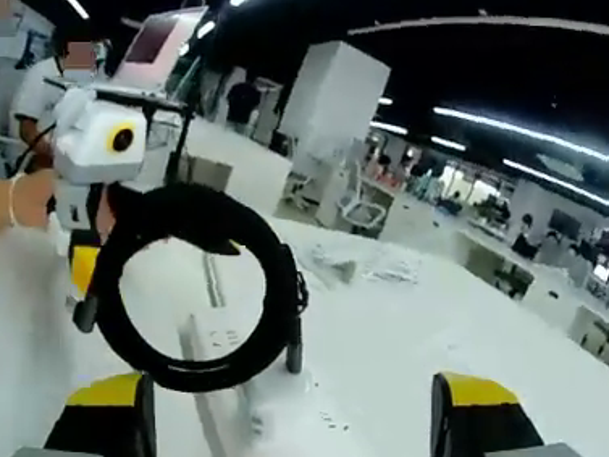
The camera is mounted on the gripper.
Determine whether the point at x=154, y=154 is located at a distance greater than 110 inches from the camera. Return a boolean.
False
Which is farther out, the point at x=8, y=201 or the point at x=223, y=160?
The point at x=223, y=160, I'd say.
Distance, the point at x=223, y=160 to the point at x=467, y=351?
The distance is about 77.9 inches.
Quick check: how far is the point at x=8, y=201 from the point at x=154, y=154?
It comes to 69.9 inches.
